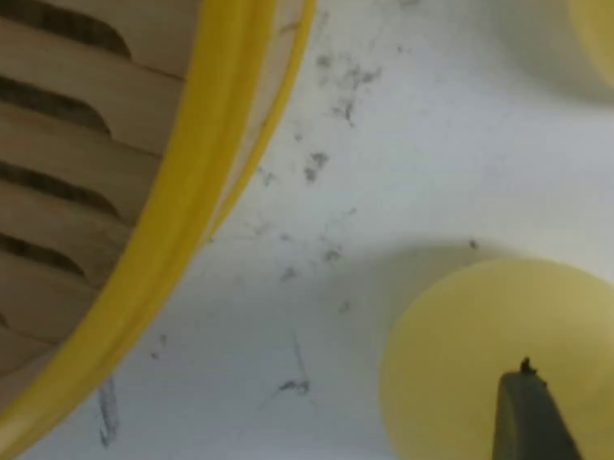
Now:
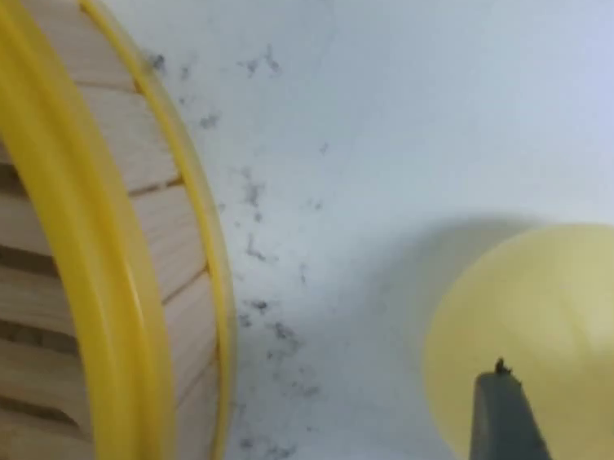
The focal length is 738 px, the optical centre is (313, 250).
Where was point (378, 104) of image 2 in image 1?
out of view
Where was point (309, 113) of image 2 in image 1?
out of view
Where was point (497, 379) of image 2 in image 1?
on the gripper
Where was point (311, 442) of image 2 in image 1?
[401, 60]
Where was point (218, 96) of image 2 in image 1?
out of view
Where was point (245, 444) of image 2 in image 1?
[323, 58]
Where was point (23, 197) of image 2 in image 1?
out of view
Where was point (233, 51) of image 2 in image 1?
out of view
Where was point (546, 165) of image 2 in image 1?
out of view
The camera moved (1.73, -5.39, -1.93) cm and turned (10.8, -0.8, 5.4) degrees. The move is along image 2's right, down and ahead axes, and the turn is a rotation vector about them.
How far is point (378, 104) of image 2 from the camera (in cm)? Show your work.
Same point in image 1: out of view, so can't triangulate
Depth ≈ 15.3 cm
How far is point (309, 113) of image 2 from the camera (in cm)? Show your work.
Same point in image 1: out of view, so can't triangulate
Depth ≈ 15.5 cm
